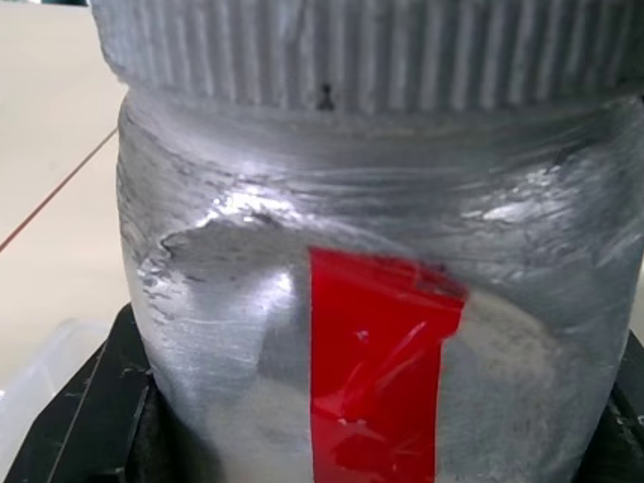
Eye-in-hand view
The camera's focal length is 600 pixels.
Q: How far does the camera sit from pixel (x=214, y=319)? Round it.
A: 0.06m
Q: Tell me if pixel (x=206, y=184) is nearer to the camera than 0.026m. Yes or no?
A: No
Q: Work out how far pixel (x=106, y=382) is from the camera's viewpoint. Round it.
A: 0.07m
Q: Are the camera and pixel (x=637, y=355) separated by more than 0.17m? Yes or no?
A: No
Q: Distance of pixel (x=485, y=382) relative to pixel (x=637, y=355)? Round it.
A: 0.03m
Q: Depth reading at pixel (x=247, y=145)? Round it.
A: 0.05m
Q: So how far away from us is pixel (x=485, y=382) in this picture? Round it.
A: 0.05m
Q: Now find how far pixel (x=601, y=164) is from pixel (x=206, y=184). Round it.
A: 0.04m
